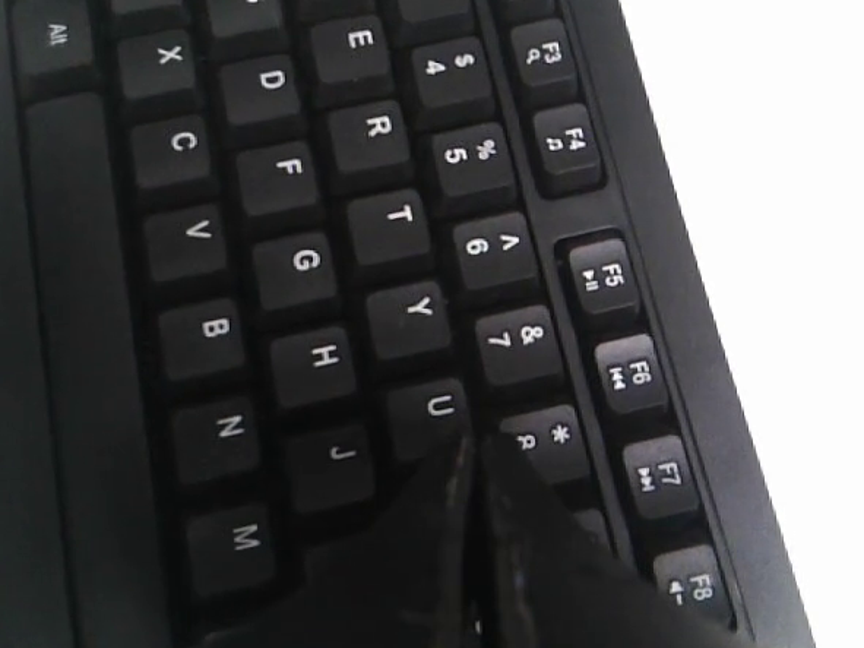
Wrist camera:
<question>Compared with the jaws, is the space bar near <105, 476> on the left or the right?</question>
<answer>Left.</answer>
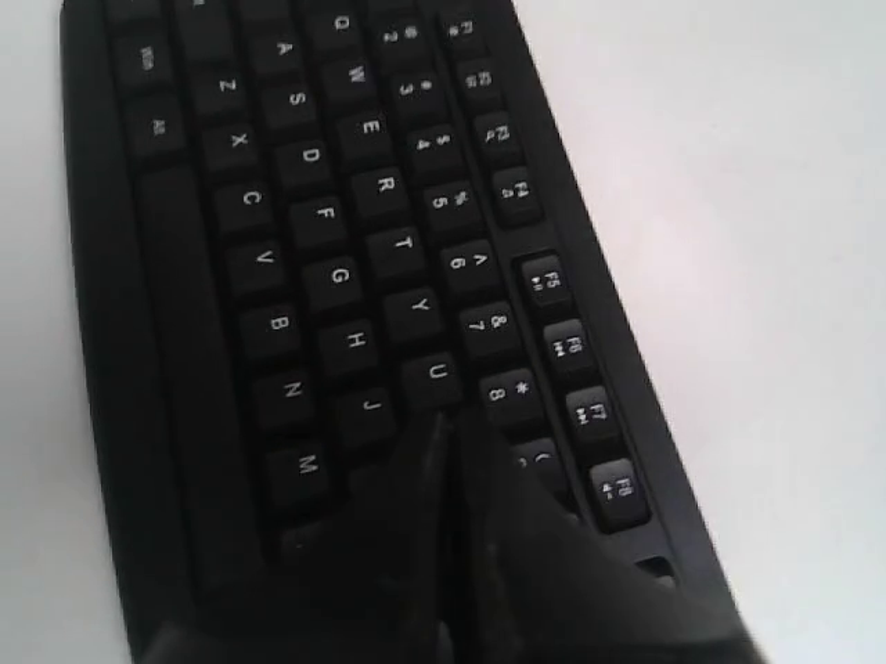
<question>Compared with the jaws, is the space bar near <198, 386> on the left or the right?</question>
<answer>Left.</answer>
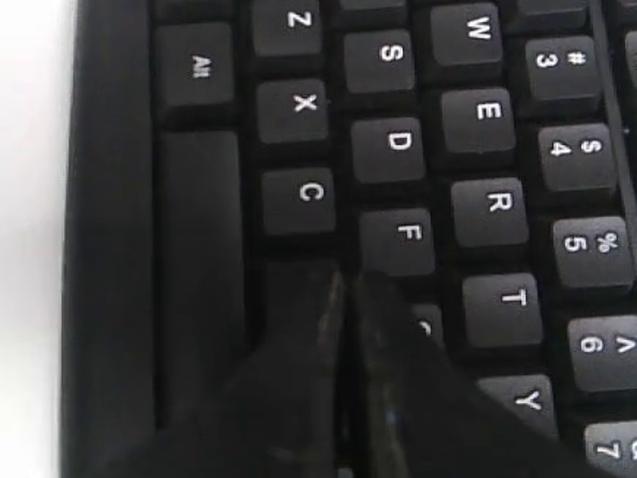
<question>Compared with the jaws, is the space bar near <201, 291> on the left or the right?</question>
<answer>Left.</answer>
